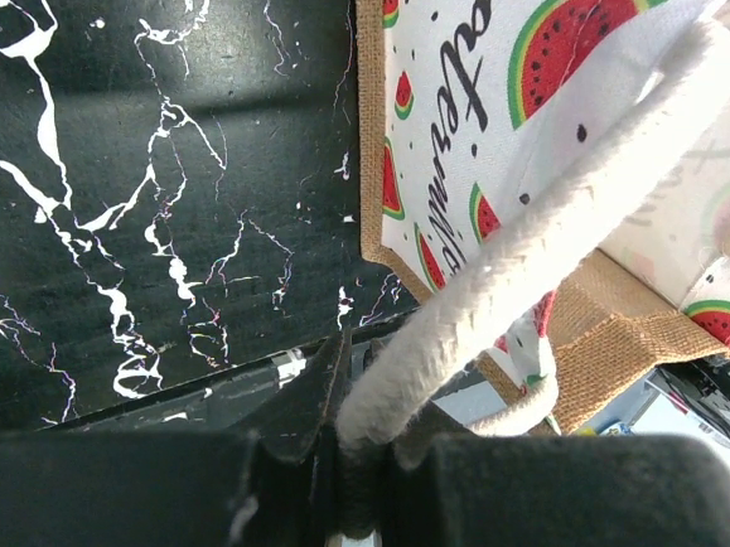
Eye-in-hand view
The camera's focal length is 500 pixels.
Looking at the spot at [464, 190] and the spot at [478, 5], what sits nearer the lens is the spot at [478, 5].
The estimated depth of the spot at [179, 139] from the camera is 21.2 centimetres.
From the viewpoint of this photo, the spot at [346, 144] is 25.3 centimetres away.
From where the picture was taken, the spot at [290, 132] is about 23.5 centimetres away.
